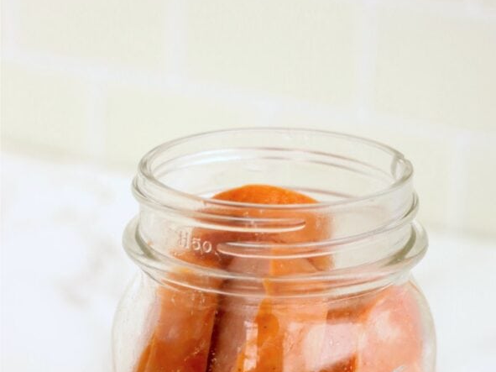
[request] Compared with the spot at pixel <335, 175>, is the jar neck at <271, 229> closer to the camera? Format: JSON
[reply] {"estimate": true}
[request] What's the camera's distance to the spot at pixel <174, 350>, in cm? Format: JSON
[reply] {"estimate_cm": 54.5}
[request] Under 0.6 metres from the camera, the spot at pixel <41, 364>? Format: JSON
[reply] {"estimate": false}
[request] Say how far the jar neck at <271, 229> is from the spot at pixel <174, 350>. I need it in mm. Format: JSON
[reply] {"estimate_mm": 48}
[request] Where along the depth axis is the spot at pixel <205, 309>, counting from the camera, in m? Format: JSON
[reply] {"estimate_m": 0.549}
